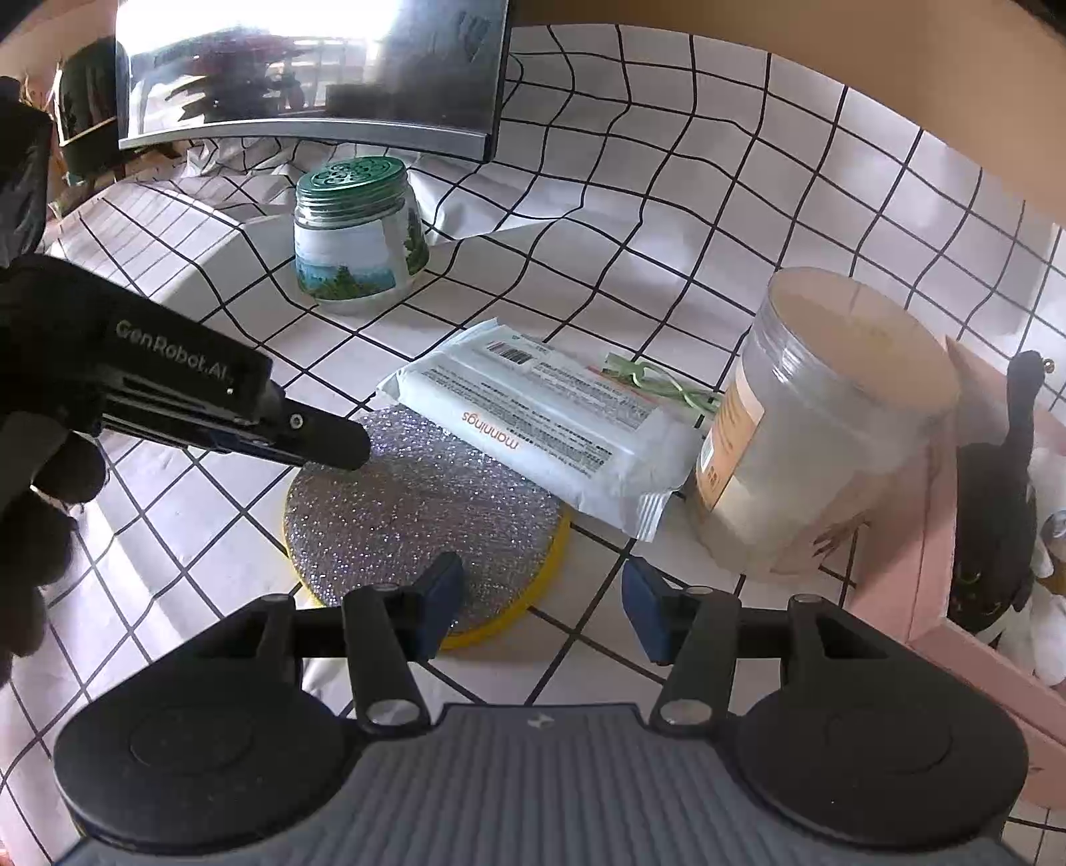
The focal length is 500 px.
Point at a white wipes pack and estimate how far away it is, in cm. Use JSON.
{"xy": [539, 427], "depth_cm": 19.2}
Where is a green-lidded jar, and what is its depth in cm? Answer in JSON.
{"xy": [356, 232], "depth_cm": 23.1}
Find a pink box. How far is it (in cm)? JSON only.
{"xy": [933, 587], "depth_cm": 11.3}
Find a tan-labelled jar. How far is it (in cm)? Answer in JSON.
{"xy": [819, 427], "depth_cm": 12.5}
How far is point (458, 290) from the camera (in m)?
0.294
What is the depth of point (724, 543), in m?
0.177
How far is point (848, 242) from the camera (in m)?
0.245
